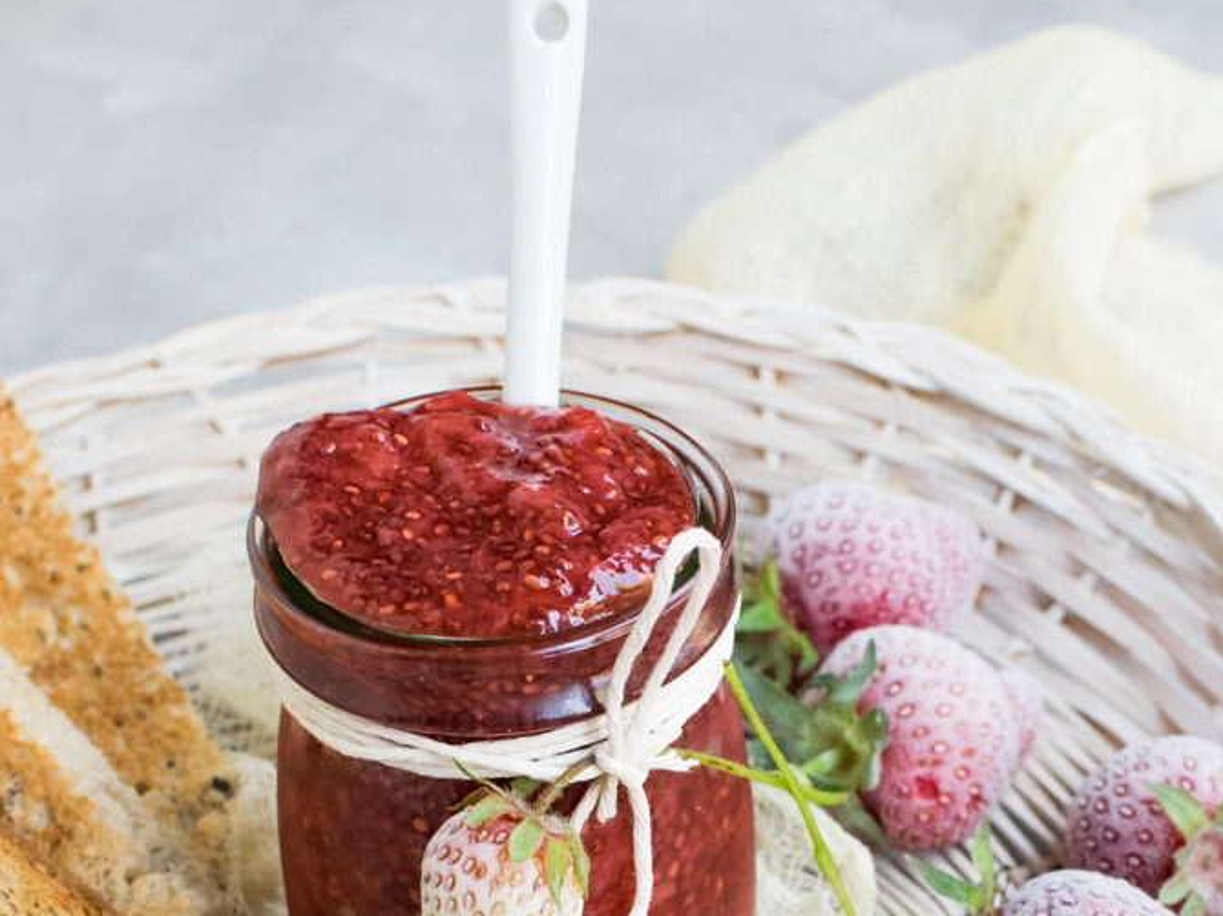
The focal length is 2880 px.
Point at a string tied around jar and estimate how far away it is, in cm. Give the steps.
Pixel: (575, 741)
Endpoints: (324, 745), (721, 677)
Apparent span = √((721 - 324)² + (745 - 677)²) = 403 px
Actual span ≈ 5.1 cm
Distance from the camera = focal length × actual span / apparent span = 2880 × 5.1 / 403 = 36.4 cm
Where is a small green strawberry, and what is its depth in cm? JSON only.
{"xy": [499, 891], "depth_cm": 35.0}
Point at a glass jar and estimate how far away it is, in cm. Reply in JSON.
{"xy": [402, 812], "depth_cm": 37.7}
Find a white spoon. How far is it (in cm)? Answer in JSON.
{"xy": [541, 146], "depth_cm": 37.2}
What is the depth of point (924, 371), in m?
0.486
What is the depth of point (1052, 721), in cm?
48.7
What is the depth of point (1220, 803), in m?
0.442
